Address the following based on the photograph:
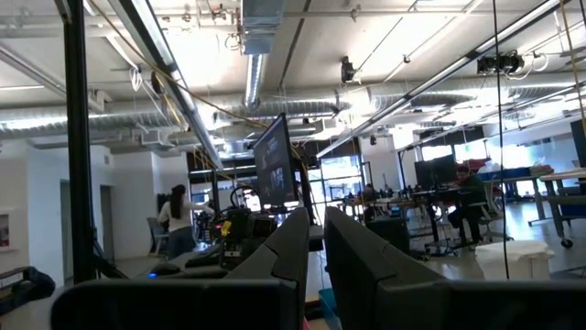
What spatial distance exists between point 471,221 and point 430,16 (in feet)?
9.413

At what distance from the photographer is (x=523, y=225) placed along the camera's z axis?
173.11 inches

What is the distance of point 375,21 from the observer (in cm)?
326.3

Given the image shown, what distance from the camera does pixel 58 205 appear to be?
4.656 meters

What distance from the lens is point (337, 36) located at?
136.52 inches

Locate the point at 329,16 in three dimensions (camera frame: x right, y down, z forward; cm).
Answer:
(40.3, -156.6, 308.8)

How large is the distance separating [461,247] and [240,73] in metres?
3.918

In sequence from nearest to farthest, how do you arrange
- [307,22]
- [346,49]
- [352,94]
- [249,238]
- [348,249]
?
[348,249] < [249,238] < [307,22] < [346,49] < [352,94]

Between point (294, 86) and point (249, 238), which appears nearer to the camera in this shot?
point (249, 238)

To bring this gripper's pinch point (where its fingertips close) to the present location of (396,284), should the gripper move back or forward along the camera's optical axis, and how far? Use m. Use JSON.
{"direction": "back", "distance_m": 0.053}

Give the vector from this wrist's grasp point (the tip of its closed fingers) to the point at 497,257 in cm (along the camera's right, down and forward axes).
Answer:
(142.7, 61.1, 192.4)

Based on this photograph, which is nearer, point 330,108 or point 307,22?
point 307,22

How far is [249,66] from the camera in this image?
350.4 cm

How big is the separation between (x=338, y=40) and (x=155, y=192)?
13.696 feet

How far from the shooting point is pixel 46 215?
4.393 m

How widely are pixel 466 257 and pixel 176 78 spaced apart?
4.273 meters

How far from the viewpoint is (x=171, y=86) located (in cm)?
353.2

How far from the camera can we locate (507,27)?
10.482ft

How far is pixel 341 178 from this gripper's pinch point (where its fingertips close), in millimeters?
5421

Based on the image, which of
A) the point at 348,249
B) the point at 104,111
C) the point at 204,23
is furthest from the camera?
the point at 104,111

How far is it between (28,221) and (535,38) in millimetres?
7511

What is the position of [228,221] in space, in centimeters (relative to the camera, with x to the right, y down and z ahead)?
(-14.0, 12.4, 66.6)

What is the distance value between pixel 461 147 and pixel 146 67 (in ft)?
17.146

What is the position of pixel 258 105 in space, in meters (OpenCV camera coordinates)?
(-0.498, -0.937, 4.591)

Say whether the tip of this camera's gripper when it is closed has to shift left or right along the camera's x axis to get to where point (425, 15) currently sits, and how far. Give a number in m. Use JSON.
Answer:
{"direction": "right", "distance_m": 1.450}

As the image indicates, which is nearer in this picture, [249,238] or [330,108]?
[249,238]

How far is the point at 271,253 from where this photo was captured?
69 millimetres
